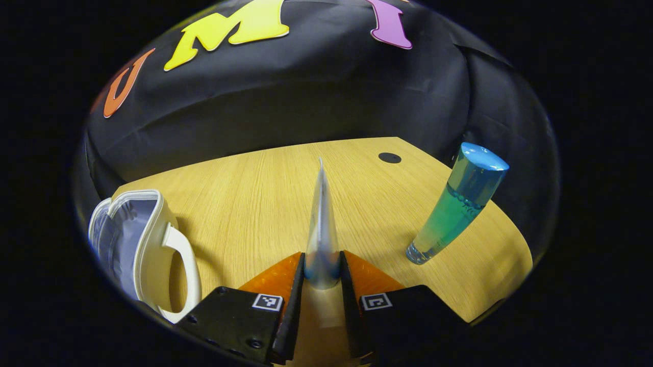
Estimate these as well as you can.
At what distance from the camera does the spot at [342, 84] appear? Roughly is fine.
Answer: 32 cm
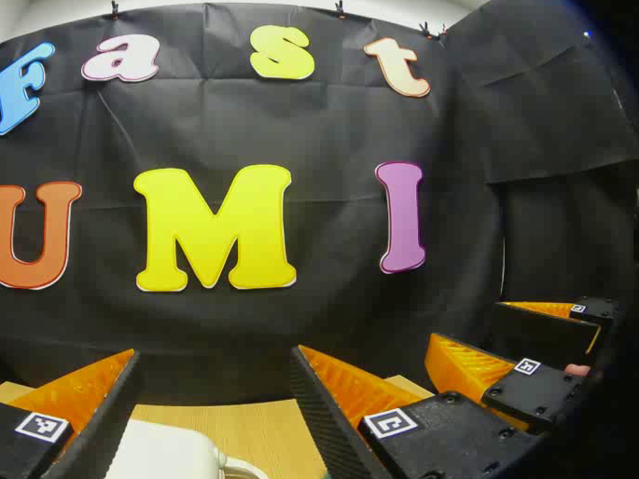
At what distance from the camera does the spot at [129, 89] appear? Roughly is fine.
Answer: 50 cm
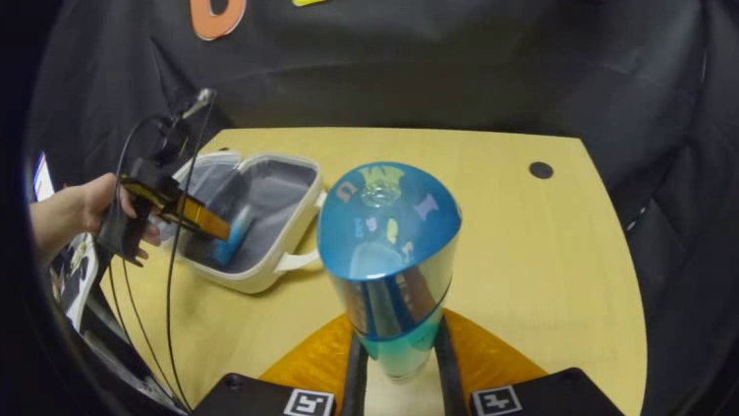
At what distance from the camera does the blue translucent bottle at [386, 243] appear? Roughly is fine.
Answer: 7 cm
